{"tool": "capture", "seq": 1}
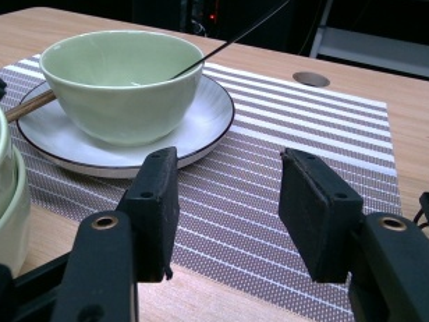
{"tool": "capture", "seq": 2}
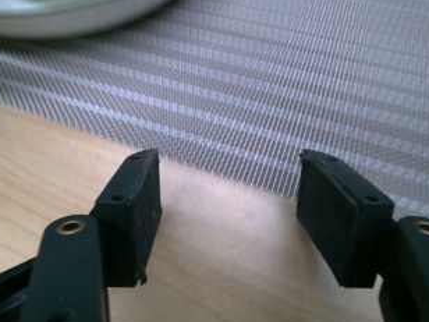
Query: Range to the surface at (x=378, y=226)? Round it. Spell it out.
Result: Three inches.
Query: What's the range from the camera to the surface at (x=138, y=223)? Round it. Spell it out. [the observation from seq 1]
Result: Three inches.
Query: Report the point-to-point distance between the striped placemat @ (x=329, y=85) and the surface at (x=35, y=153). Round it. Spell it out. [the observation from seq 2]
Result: Five inches.
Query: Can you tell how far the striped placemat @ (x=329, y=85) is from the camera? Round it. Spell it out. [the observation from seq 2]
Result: Six inches.
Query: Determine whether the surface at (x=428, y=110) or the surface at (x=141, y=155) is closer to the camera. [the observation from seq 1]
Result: The surface at (x=141, y=155).
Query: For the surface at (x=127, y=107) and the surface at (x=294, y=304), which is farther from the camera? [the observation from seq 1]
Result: The surface at (x=127, y=107).
